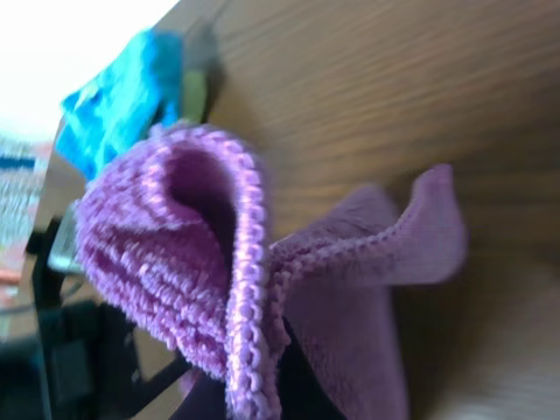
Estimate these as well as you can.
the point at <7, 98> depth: 34 in
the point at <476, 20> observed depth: 8 in
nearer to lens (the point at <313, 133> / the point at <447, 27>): the point at <447, 27>
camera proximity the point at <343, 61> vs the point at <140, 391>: the point at <140, 391>
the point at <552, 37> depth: 7 in
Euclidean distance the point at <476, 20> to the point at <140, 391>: 10 in
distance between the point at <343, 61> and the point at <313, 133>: 2 in
